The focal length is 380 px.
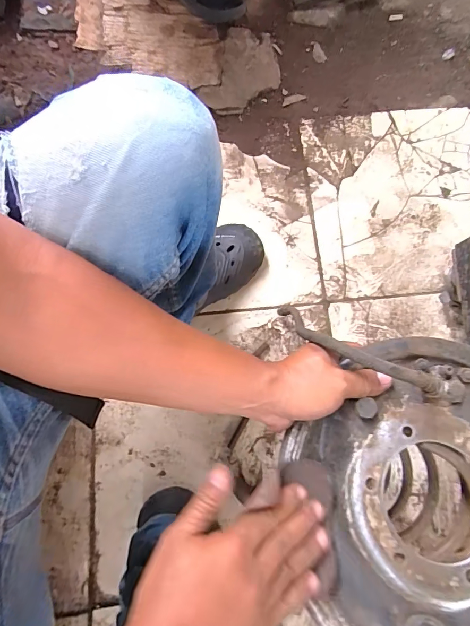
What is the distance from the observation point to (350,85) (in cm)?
76.2

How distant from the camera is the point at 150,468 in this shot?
654mm

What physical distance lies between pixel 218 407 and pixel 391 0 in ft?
3.148

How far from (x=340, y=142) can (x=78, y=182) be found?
65.4 cm

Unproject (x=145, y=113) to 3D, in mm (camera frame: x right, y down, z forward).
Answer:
(-57, -128, 231)

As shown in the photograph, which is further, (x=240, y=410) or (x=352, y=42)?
(x=352, y=42)

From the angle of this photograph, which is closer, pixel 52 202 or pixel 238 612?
pixel 52 202

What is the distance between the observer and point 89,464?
0.655 meters

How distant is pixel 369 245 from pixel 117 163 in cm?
57.5

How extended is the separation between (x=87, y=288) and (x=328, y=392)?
215 mm

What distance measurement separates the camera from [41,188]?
0.808ft

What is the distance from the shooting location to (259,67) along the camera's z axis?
740 mm

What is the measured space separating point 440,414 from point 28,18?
99.8 centimetres

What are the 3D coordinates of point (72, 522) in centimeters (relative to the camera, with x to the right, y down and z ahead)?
(-23.9, 30.3, 64.3)

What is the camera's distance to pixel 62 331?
0.259 m

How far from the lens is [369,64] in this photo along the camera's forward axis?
76.1cm

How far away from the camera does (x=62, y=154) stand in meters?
0.235

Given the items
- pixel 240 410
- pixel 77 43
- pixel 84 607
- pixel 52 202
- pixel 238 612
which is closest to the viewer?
pixel 52 202

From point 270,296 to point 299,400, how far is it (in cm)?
36.8

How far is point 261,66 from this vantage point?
29.19 inches

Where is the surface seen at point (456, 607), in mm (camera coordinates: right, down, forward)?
(180, 232, 338)

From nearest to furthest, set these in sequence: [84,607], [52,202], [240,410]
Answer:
[52,202]
[240,410]
[84,607]
